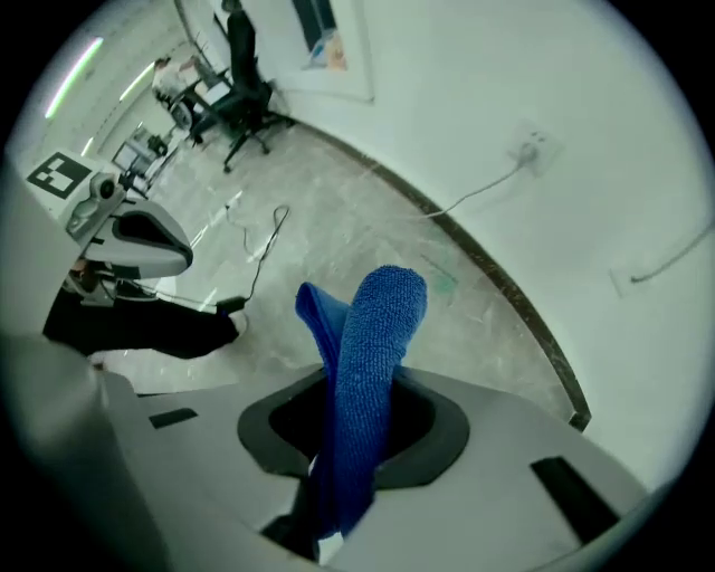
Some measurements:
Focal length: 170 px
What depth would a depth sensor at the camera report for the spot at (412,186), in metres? 0.575 metres.
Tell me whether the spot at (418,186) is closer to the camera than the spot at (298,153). Yes.
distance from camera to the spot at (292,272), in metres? 0.639 metres.
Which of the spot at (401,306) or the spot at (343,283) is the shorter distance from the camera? The spot at (401,306).
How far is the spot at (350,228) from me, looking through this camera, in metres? 0.652 metres.
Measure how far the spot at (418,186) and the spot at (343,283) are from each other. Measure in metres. 0.456 metres.
